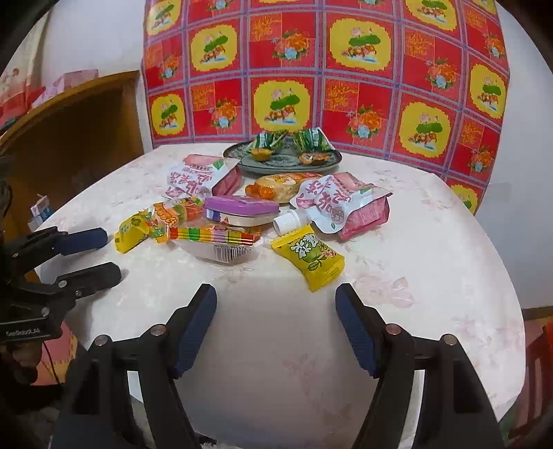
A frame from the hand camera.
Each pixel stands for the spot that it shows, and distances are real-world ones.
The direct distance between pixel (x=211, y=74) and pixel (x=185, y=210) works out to 0.373 meters.
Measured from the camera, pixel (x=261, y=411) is 0.071 meters away.
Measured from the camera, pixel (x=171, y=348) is 0.064 meters away.
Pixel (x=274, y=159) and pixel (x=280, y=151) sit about 0.035 meters from each other.
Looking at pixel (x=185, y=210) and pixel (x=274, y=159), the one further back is pixel (x=274, y=159).
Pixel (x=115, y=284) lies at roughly 0.122 meters from the camera.
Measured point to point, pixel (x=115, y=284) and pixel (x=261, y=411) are 0.132 meters apart.
